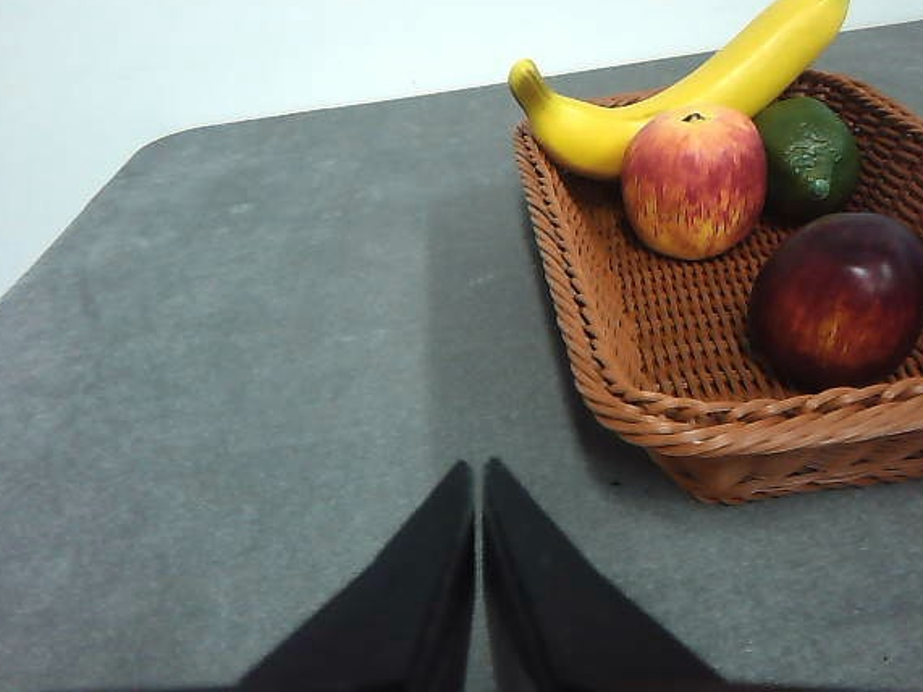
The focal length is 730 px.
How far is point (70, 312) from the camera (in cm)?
43.6
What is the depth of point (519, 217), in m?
0.466
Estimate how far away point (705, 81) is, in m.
0.406
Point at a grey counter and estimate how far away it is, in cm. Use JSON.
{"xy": [272, 369], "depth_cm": 36.2}
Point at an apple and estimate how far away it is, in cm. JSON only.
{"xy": [694, 183], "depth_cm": 34.2}
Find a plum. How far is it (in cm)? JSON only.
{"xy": [841, 299], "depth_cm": 25.7}
